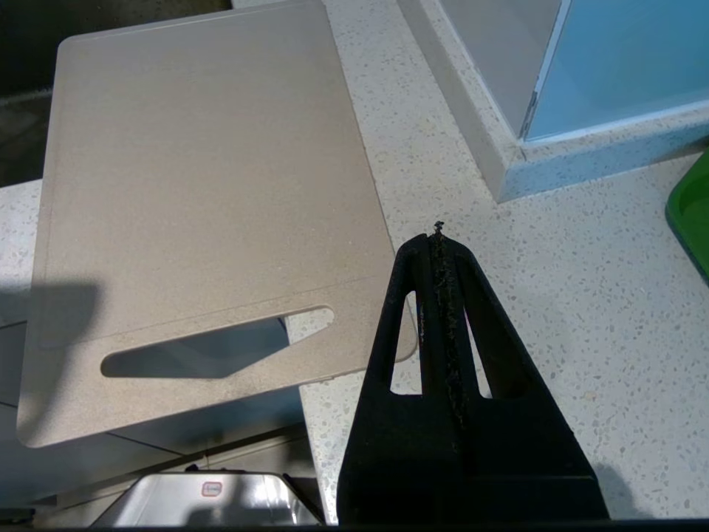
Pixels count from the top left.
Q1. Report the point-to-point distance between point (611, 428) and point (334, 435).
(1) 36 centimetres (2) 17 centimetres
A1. 2

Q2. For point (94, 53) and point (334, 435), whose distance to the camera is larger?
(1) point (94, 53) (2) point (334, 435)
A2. 1

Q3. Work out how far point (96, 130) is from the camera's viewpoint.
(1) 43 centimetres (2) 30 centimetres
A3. 1

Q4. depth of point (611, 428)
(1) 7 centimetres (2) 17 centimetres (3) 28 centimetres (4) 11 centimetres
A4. 3

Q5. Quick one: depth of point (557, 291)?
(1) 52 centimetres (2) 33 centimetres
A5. 2

